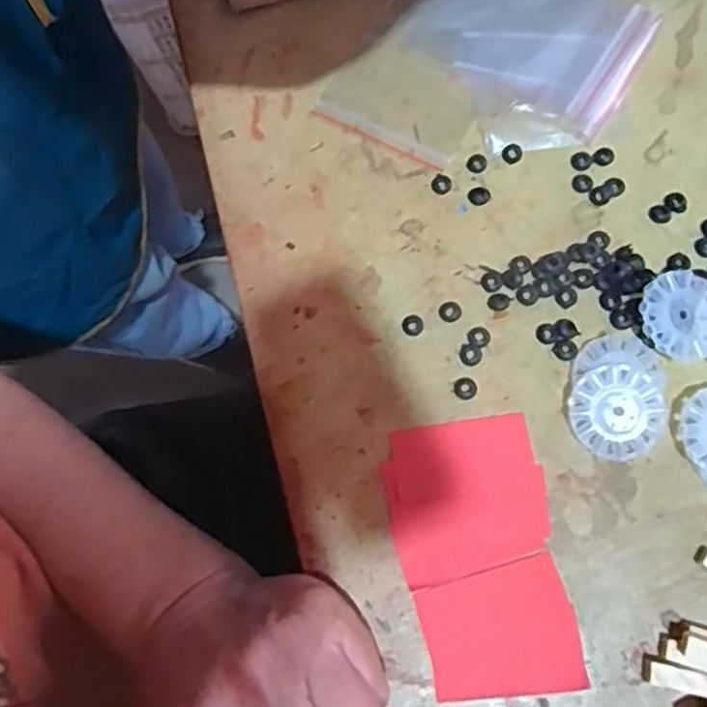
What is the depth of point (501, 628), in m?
0.27
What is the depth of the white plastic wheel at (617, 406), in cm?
29.6
